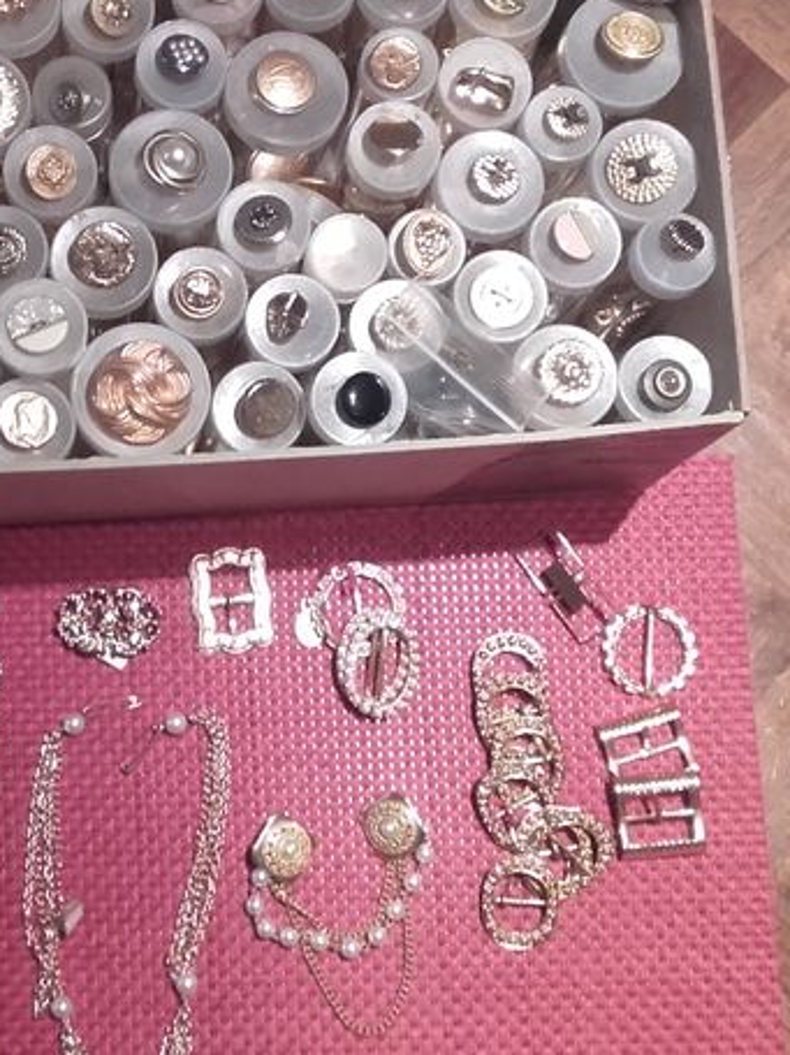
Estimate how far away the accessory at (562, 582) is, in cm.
64.0
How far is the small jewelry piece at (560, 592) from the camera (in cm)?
64.0
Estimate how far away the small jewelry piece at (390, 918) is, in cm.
61.9
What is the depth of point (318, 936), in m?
0.613
